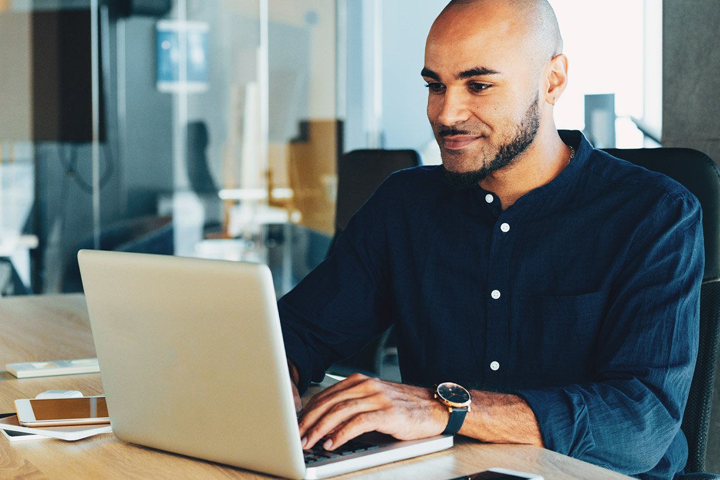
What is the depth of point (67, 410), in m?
1.17
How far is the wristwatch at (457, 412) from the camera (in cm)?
103.9
